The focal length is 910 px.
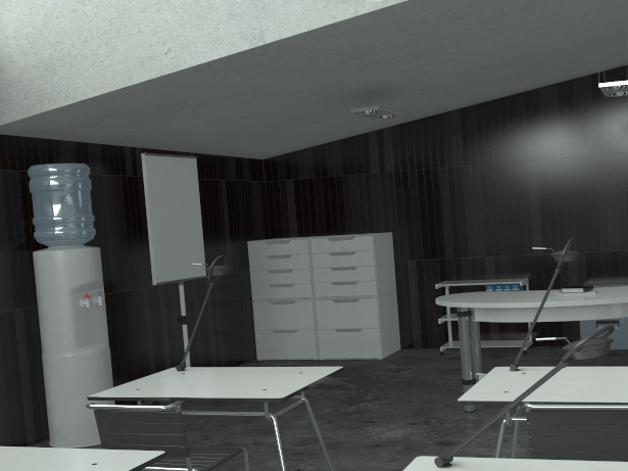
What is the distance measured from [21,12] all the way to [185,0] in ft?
3.58

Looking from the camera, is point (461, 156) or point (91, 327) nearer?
point (91, 327)

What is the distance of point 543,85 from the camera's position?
8226 millimetres

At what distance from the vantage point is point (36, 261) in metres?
5.76

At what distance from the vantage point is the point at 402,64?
20.1 feet

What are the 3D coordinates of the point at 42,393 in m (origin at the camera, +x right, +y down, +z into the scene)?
(-1.77, 1.04, 6.01)

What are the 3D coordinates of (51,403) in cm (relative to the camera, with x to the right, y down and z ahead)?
(-165, 105, 577)

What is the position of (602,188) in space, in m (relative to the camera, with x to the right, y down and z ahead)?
(2.63, -0.43, 8.11)

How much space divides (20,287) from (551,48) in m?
4.06

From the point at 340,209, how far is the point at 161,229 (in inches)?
107

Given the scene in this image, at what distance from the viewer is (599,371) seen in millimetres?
3571

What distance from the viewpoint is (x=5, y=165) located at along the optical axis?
5.84 meters

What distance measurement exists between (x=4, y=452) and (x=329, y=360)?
5754 millimetres

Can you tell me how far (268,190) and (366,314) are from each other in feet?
5.93

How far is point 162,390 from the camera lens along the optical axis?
3.84 meters

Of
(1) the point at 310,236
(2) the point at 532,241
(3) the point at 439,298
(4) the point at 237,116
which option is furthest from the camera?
(1) the point at 310,236

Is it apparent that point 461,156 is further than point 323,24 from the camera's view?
Yes

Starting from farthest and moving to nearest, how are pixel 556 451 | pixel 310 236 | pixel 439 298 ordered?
pixel 310 236 > pixel 439 298 > pixel 556 451

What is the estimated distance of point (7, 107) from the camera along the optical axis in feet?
18.2

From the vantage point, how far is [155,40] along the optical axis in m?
5.17

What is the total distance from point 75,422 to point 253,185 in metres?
3.89

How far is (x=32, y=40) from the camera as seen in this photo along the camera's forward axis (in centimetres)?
548

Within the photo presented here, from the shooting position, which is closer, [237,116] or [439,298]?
[439,298]
